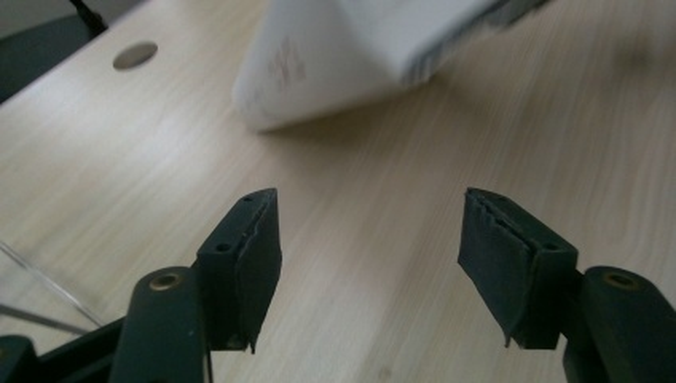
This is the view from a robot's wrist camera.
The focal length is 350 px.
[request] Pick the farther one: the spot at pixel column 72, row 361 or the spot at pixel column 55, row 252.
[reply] spot at pixel column 55, row 252
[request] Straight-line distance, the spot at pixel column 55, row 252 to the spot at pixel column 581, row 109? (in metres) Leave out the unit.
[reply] 0.372
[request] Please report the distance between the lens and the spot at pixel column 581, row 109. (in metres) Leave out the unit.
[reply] 0.234
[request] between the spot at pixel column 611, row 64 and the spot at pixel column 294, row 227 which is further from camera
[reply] spot at pixel column 611, row 64
